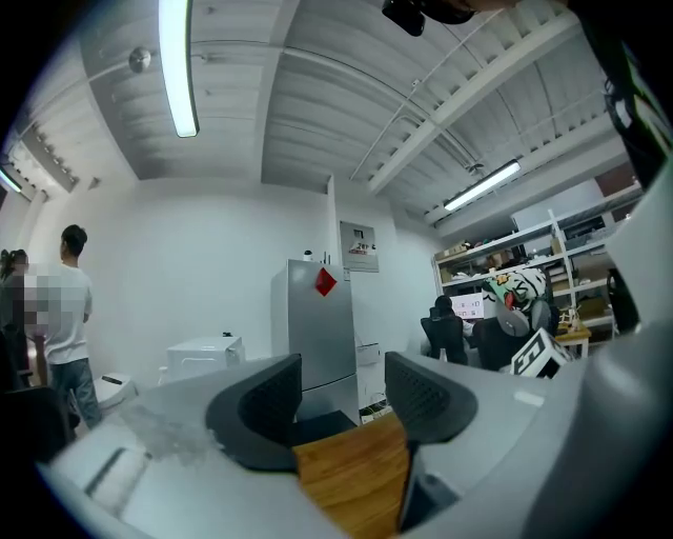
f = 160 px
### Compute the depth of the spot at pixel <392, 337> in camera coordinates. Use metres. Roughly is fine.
1.6 metres.

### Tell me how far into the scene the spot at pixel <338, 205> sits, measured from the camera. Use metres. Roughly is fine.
1.7 metres.

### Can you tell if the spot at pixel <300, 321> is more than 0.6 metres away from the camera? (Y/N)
Y.

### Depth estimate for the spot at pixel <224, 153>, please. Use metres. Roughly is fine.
1.3 metres.

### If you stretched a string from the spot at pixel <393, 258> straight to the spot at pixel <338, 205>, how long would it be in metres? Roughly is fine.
0.9 metres.

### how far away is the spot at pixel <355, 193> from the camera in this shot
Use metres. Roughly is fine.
1.9 metres.

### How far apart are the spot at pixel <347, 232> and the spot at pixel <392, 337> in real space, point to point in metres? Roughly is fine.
1.3 metres.

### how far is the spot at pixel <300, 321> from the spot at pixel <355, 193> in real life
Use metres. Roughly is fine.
1.7 metres.

